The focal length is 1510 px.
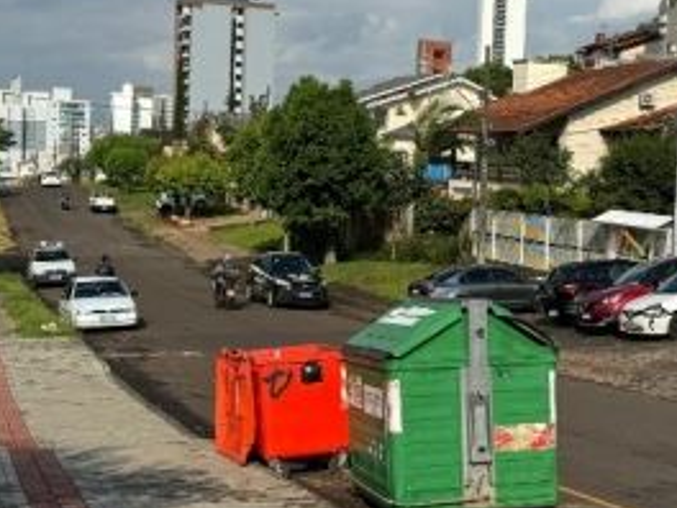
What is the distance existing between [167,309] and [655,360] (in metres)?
18.7

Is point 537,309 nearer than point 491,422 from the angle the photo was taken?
No

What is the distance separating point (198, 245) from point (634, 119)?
25927 millimetres

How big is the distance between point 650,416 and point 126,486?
27.0ft

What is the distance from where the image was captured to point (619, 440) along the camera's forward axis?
54.2 feet

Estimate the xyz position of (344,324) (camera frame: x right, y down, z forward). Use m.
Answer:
(0.16, 1.67, 36.01)

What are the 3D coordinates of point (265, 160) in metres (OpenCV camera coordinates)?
(-2.60, -3.36, 55.30)

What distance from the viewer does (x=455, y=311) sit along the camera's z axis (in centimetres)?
1099

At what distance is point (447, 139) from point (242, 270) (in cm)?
2113

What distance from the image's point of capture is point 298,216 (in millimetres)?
53651

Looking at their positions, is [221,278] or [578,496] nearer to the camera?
[578,496]

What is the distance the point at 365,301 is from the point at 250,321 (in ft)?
22.6

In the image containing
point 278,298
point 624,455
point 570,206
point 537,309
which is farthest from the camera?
point 570,206

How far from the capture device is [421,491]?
36.1 feet

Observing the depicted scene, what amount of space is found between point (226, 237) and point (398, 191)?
937 inches

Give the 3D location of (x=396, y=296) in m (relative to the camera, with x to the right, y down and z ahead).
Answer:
(1.66, 1.22, 43.75)

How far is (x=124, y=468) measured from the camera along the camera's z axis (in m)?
14.3

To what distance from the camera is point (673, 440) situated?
652 inches

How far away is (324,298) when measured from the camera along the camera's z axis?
4138 centimetres

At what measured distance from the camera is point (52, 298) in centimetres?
4633

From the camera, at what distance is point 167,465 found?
14.5 m

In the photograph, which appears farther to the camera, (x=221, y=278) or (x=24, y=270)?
(x=24, y=270)

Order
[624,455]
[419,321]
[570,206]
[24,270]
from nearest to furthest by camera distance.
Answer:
[419,321], [624,455], [570,206], [24,270]
